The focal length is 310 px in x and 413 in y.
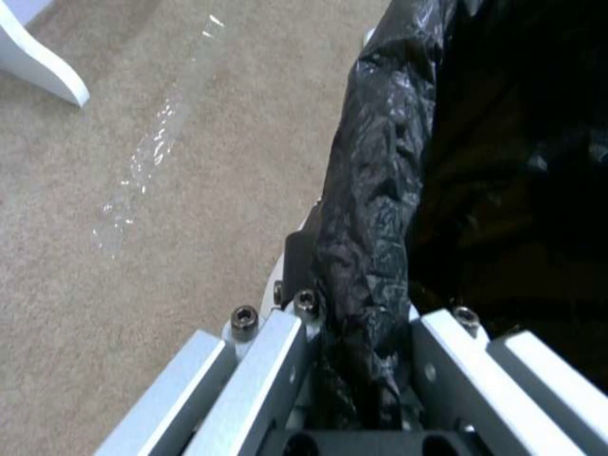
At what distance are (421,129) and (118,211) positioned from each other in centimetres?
47.0

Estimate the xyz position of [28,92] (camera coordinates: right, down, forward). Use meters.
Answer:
(-0.445, -0.164, 0.493)

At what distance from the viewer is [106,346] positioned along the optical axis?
1.264 ft

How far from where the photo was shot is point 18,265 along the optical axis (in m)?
0.395

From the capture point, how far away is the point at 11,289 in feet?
1.258

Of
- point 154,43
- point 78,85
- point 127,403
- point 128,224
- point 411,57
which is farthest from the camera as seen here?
point 154,43

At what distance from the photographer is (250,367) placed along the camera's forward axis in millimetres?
75

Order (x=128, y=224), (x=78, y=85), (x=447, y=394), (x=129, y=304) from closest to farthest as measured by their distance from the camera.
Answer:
(x=447, y=394) < (x=129, y=304) < (x=128, y=224) < (x=78, y=85)

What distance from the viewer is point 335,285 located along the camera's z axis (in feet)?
0.308

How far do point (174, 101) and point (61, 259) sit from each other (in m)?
0.269

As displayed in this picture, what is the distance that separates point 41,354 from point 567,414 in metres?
0.483

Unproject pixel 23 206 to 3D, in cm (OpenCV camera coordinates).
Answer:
(-39.0, -2.2, 42.4)

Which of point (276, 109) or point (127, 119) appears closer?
point (127, 119)

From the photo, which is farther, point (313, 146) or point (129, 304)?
point (313, 146)

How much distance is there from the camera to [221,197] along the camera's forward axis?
19.96 inches

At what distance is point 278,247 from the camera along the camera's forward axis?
1.637 feet

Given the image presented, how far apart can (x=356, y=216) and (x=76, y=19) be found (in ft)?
2.350

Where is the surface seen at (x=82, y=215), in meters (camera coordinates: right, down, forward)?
(-0.318, -0.013, 0.440)

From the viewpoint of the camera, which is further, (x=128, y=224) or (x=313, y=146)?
(x=313, y=146)

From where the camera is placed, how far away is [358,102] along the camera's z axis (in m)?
0.110

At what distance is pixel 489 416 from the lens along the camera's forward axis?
0.063 meters

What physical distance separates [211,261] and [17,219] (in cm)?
26.0

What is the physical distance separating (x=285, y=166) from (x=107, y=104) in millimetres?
312
